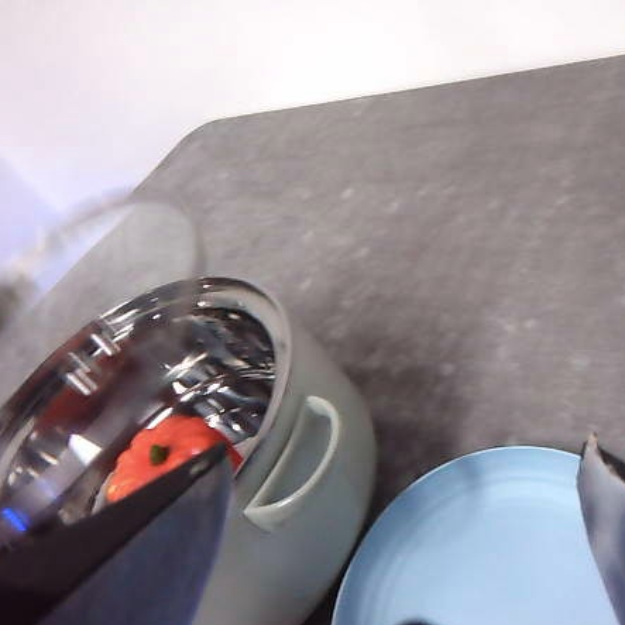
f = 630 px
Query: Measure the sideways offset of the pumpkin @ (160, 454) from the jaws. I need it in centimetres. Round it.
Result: Roughly 15cm left.
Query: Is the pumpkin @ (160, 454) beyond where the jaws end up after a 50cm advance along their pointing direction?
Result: No
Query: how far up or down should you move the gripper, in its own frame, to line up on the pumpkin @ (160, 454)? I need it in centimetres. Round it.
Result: Move 13cm down.
